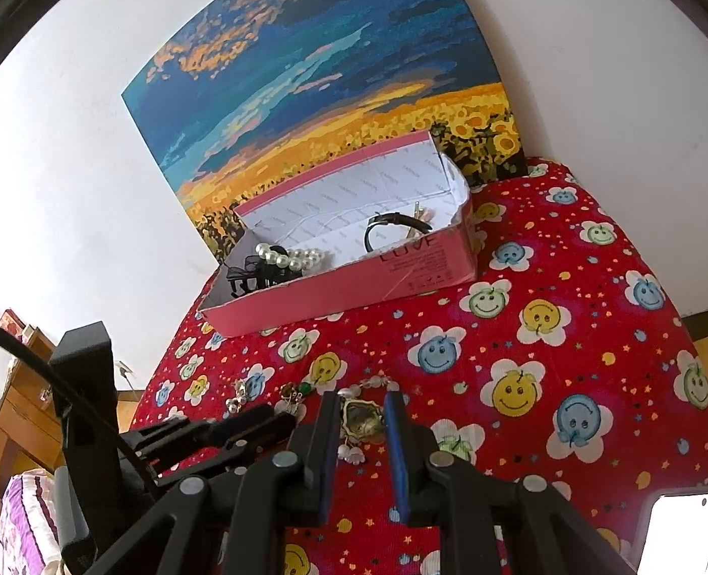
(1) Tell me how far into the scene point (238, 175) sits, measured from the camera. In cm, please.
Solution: 39.8 centimeters.
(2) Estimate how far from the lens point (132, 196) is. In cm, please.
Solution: 50.5 centimeters.
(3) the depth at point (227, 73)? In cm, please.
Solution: 30.9 centimeters.
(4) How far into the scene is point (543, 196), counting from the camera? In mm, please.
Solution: 264 millimeters.
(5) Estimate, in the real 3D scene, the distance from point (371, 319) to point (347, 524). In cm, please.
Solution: 15.3 centimeters.
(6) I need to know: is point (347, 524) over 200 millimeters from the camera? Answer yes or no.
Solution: No.
